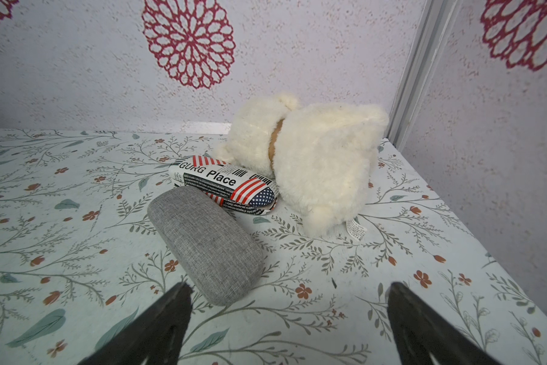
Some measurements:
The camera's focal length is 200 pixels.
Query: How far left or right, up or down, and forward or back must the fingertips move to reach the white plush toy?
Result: Right by 3.3 centimetres; up by 1.2 centimetres; forward by 15.3 centimetres
